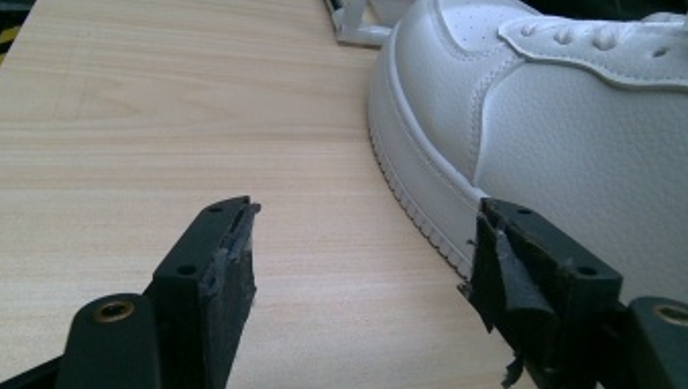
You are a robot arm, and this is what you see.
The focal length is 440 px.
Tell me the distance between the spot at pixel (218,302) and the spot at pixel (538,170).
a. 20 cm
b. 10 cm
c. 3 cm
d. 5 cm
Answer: b
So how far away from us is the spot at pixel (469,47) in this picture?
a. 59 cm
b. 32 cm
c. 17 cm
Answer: c
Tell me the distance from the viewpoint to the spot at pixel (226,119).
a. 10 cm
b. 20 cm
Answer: b
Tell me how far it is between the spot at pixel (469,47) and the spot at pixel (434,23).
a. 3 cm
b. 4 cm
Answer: a
